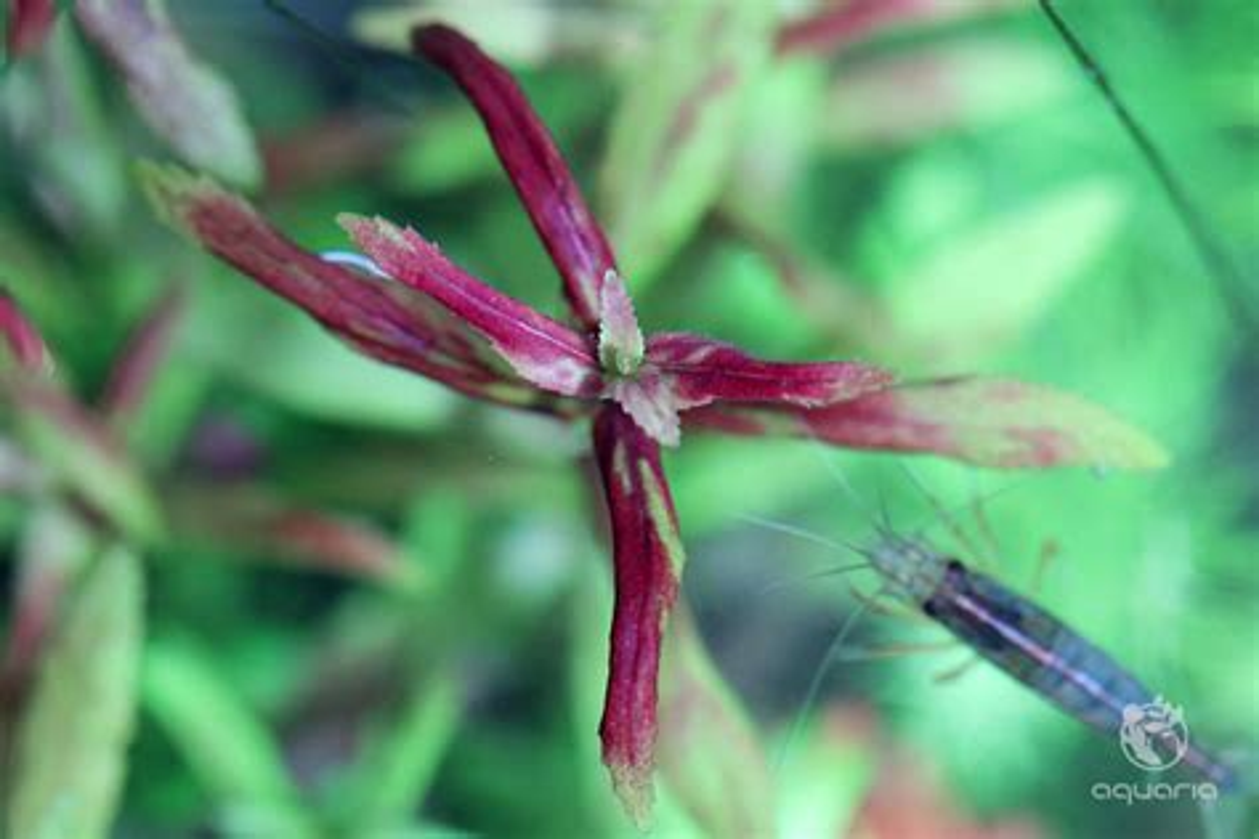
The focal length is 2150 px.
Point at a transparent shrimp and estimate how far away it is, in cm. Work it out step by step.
Position in the image: (1021, 638)
Edges: (859, 548), (1233, 779)
Apparent size = √((1233 − 859)² + (779 − 548)²) = 440 px
Actual size ≈ 3.0 cm
Distance = focal length × actual size / apparent size = 2150 × 3.0 / 440 = 14.7 cm
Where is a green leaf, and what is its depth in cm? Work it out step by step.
Position in the image: (1005, 274)
Edges: (901, 341), (1119, 192)
Apparent size = √((1119 − 901)² + (341 − 192)²) = 264 px
Actual size ≈ 2.4 cm
Distance = focal length × actual size / apparent size = 2150 × 2.4 / 264 = 19.5 cm
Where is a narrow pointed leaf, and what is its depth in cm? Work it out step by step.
Position in the image: (960, 423)
Edges: (689, 412), (1162, 450)
Apparent size = √((1162 − 689)² + (450 − 412)²) = 475 px
Actual size ≈ 3.1 cm
Distance = focal length × actual size / apparent size = 2150 × 3.1 / 475 = 14.0 cm
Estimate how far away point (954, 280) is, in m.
0.199
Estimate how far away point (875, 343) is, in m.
0.190
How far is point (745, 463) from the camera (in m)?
0.204
